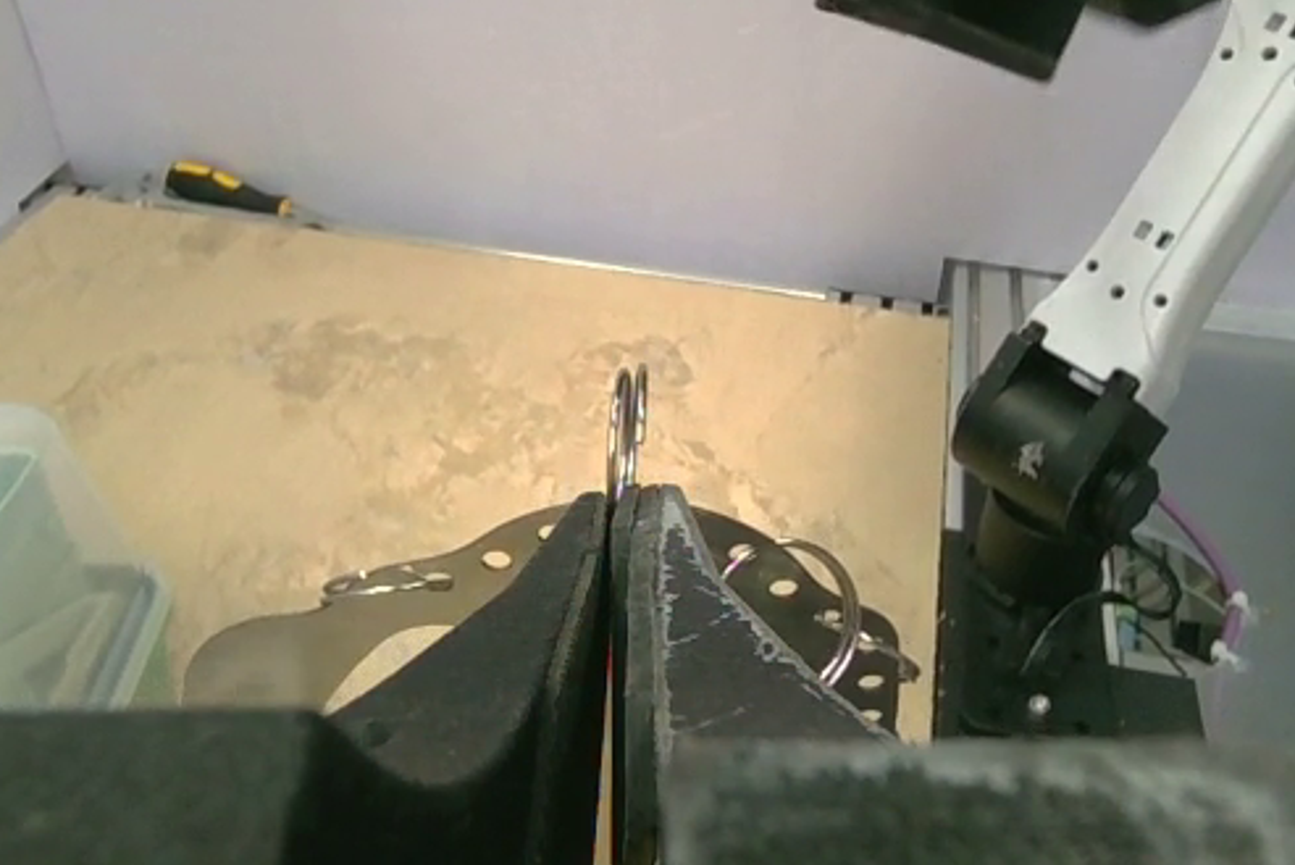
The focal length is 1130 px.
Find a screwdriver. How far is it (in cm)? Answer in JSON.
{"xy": [198, 182], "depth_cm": 91.9}
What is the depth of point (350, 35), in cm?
83.2
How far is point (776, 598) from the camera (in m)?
0.576
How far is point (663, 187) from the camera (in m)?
0.851
